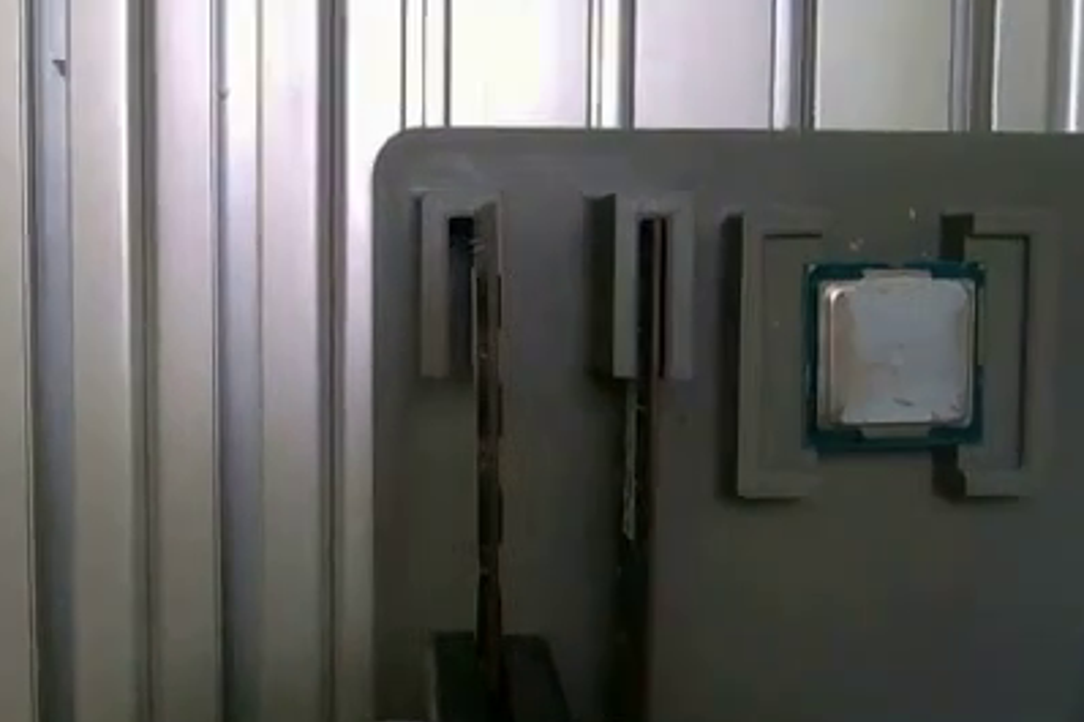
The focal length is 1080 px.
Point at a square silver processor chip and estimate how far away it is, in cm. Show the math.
Pixel: (894, 363)
Opposite edges: (894, 271), (894, 434)
Span in the image = 434 - 271 = 163 px
Actual span ~ 3.3 cm
Depth = focal length * actual span / span in the image = 1080 * 3.3 / 163 = 21.9 cm
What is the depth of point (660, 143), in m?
0.220
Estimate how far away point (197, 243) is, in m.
0.227
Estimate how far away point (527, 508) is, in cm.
22.2
